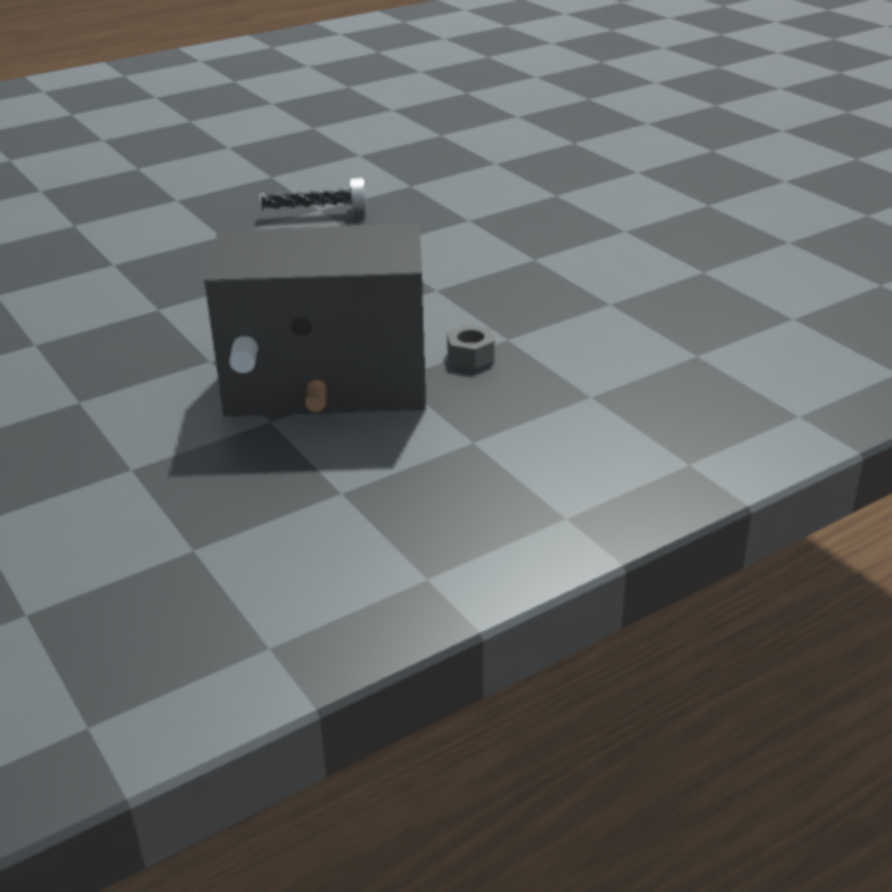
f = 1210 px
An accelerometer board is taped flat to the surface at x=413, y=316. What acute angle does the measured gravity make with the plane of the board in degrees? About 0°
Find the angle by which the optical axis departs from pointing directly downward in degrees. About 56°
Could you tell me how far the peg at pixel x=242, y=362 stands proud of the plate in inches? About 0.5 inches
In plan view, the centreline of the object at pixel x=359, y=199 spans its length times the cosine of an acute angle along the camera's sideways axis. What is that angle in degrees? About 7°
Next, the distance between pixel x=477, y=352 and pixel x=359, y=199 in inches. About 6.7 inches
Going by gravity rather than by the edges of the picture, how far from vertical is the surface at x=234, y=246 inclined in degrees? About 90°
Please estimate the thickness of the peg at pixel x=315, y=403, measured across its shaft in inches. About 0.3 inches
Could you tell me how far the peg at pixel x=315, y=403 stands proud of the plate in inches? About 0.4 inches
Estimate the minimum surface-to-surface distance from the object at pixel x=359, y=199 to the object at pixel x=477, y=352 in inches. About 5.9 inches
